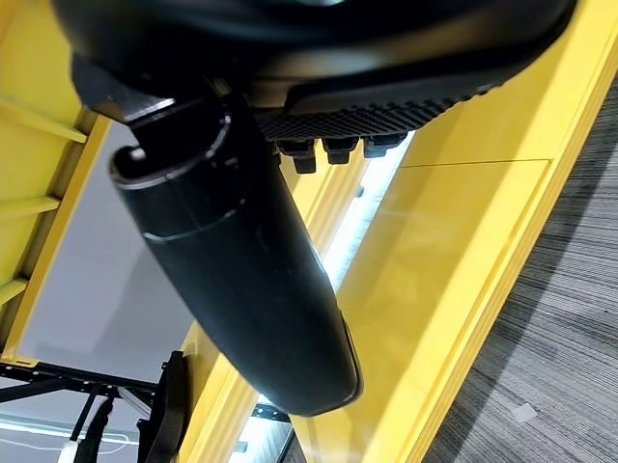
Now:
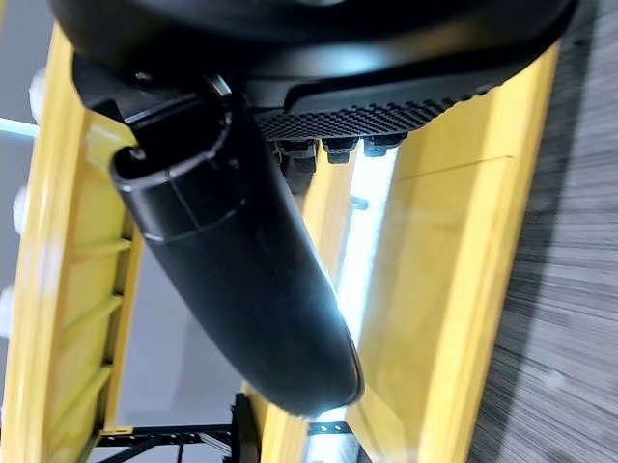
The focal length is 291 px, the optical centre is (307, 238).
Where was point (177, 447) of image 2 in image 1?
[87, 396]
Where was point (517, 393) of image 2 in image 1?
[480, 419]
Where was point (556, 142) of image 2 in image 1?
[587, 167]
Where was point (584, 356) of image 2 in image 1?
[564, 394]
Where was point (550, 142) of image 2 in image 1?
[581, 165]
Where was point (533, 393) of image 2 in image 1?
[498, 423]
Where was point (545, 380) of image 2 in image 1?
[514, 411]
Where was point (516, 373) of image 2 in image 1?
[484, 398]
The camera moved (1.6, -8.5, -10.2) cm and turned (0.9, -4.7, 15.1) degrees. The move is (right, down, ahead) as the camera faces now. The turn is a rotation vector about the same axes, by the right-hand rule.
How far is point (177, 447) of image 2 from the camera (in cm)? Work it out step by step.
In image 1: (87, 396)
Lens distortion: small
Without the rotation = (87, 396) rotated by (-0.9, 4.7, -15.1) degrees = (166, 441)
Parallax in x = 166 - 177 = -11 px
Pixels from centre = 166 - 307 = -141 px
Depth = (focal length · move right - pixels from centre · move ahead) / parallax = (291 · 1.6 - (-141) · (-10.2)) / (-11) = (465.6 - 1438.2) / (-11) = -972.6 / (-11) = 88.4 cm
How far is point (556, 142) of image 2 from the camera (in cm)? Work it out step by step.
In image 1: (587, 167)
Lens distortion: small
Without the rotation = (587, 167) rotated by (-0.9, 4.7, -15.1) degrees = (604, 87)
Parallax in y = 87 - 142 = -55 px
Pixels from centre = 87 - 238 = -151 px
Depth = (focal length · move down - pixels from centre · move ahead) / parallax = (291 · (-8.5) - (-151) · (-10.2)) / (-55) = (-2473.5 - 1540.2) / (-55) = -4013.7 / (-55) = 73.0 cm
